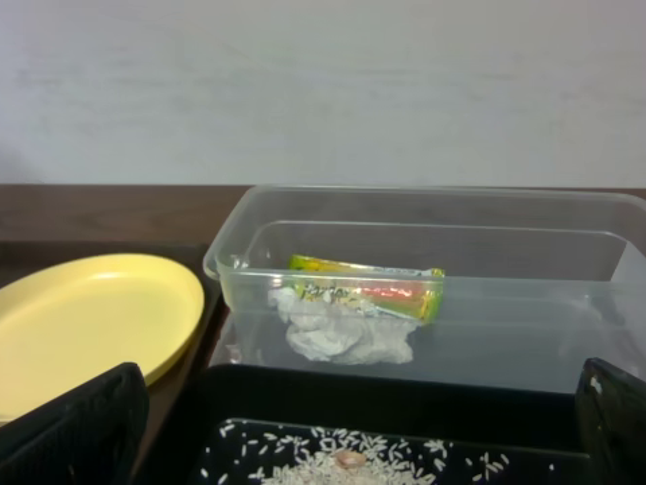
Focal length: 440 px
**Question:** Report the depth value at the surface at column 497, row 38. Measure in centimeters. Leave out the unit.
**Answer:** 50.5

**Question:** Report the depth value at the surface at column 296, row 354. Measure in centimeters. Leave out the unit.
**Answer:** 30.3

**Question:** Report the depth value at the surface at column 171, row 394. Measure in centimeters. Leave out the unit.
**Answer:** 30.5

